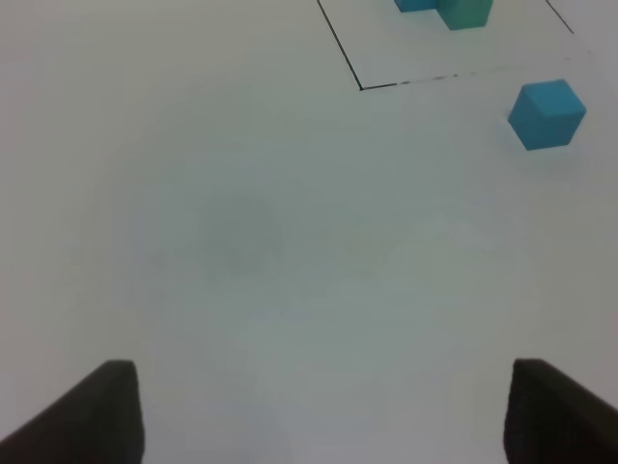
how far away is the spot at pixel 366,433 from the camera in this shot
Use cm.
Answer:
33.7 cm
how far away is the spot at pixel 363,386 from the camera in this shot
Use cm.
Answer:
35.5 cm
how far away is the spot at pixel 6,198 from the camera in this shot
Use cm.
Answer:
42.6 cm
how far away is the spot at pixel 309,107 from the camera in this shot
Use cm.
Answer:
51.0 cm
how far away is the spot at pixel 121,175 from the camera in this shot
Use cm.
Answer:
44.7 cm
